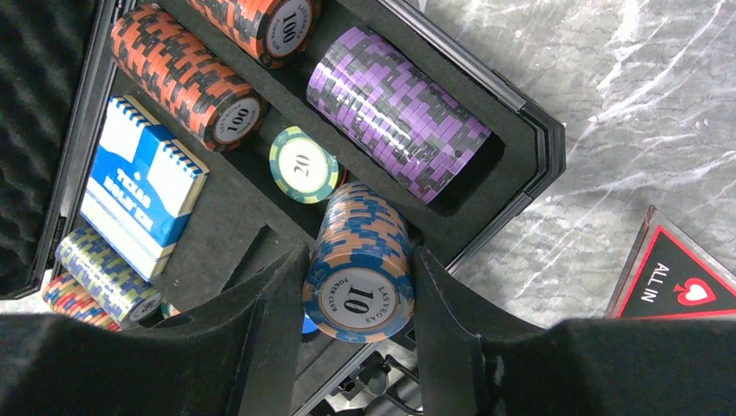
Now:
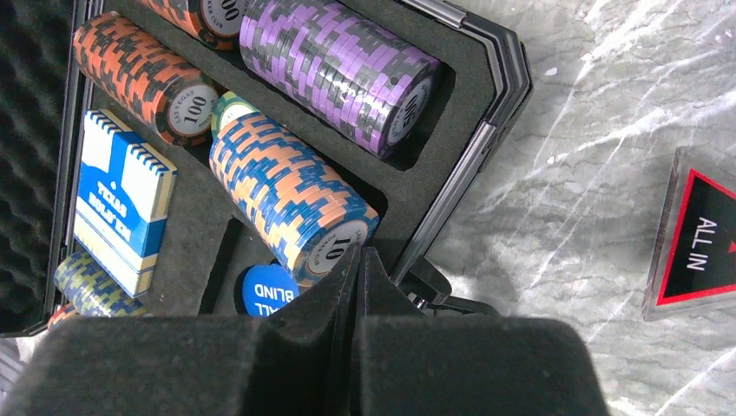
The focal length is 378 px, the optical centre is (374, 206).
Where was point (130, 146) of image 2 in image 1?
[162, 143]
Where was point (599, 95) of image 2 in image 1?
[597, 152]
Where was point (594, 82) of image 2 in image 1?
[595, 141]
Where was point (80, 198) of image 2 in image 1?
[93, 179]
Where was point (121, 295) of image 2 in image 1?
[131, 275]
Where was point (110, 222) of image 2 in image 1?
[129, 209]
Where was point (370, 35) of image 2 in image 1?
[438, 104]
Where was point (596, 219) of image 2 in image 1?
[577, 251]
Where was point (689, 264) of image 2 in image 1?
[643, 296]
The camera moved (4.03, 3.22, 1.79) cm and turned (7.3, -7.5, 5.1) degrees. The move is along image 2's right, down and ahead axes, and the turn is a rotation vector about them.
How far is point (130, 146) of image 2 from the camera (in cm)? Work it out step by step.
In image 1: (162, 143)
Lens distortion: small
With the camera's turn undone = (162, 143) rotated by (-7.3, 7.5, -5.1) degrees = (222, 210)
Shift in x = 222 − 130 = 92 px
Pixels from centre = 222 − 374 = -152 px
Depth = (focal length × move right − pixels from centre × move ahead) ÷ shift = (378 × 4.03 − (-152) × 1.79) ÷ 92 = (1523.34 − (-272.08)) ÷ 92 = 1795.42 ÷ 92 = 19.5 cm
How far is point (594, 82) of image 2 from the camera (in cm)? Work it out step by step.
In image 1: (595, 141)
Lens distortion: small
With the camera's turn undone = (595, 141) rotated by (-7.3, 7.5, -5.1) degrees = (657, 163)
Shift in y = 163 − 82 = 81 px
Pixels from centre = 163 − 206 = -43 px
Depth = (focal length × move down − pixels from centre × move ahead) ÷ shift = (378 × 3.22 − (-43) × 1.79) ÷ 81 = (1217.16 − (-76.97)) ÷ 81 = 1294.13 ÷ 81 = 16.0 cm
